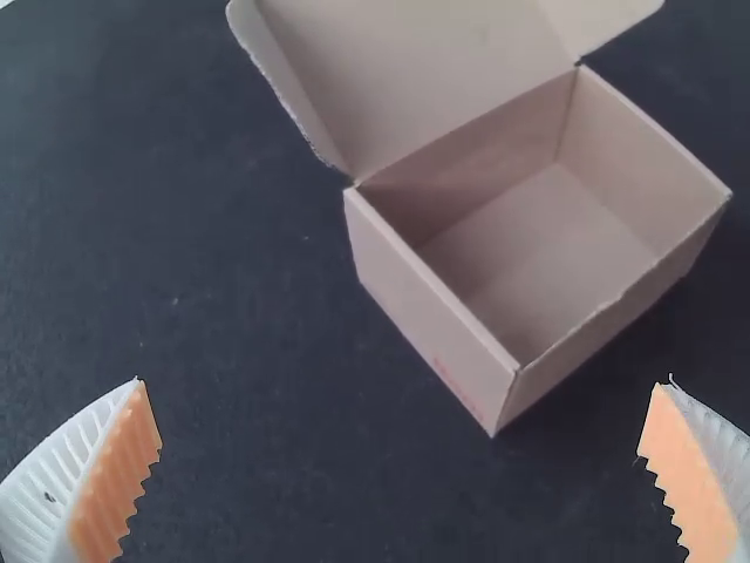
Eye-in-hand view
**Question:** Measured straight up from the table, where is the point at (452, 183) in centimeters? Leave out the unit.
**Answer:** 4.2

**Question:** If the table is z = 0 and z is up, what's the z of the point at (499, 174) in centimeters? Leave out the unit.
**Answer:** 2.4

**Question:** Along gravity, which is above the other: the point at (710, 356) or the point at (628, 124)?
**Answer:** point at (628, 124)

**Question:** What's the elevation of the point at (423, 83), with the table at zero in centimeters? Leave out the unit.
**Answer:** 10.8

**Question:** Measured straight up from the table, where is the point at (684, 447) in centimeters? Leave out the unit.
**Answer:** 23.5

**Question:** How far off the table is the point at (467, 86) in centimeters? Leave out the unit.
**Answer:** 10.0

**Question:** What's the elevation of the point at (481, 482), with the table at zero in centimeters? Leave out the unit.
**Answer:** 0.0

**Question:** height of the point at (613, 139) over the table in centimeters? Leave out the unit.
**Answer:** 6.0

